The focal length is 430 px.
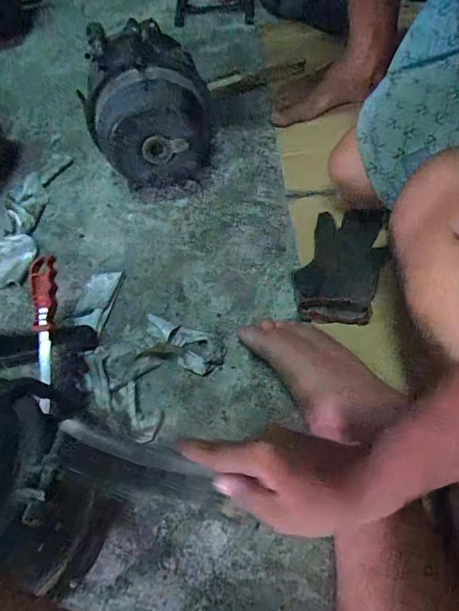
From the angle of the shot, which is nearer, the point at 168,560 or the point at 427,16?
the point at 168,560

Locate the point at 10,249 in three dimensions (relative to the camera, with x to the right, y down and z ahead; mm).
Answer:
(-321, -82, 624)

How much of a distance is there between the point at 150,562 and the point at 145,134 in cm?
50.6

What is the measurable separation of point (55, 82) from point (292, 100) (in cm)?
48.4

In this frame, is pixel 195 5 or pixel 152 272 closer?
pixel 152 272

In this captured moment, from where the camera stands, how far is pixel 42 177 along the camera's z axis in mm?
707

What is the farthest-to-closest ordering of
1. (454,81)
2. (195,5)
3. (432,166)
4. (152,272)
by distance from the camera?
(195,5)
(152,272)
(454,81)
(432,166)

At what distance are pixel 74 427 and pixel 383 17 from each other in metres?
0.913

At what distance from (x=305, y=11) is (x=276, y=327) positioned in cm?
72.3

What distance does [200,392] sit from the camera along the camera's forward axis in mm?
517

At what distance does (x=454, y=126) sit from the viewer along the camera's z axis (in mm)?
476

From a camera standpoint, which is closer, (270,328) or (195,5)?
(270,328)

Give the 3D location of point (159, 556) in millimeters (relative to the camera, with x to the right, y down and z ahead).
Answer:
(-72, 258, 436)

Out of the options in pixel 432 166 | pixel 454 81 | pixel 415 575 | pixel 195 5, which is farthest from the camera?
pixel 195 5

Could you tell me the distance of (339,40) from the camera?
0.859 m

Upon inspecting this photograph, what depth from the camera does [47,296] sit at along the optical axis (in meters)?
0.509

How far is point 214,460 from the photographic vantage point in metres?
0.317

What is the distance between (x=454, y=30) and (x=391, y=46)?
1.632 ft

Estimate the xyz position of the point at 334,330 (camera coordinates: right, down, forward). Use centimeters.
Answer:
(13.1, 3.1, 53.3)

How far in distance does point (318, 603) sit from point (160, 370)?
296 mm

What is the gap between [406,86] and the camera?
19.68 inches

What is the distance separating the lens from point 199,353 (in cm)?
52.2

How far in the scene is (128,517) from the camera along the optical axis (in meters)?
0.451
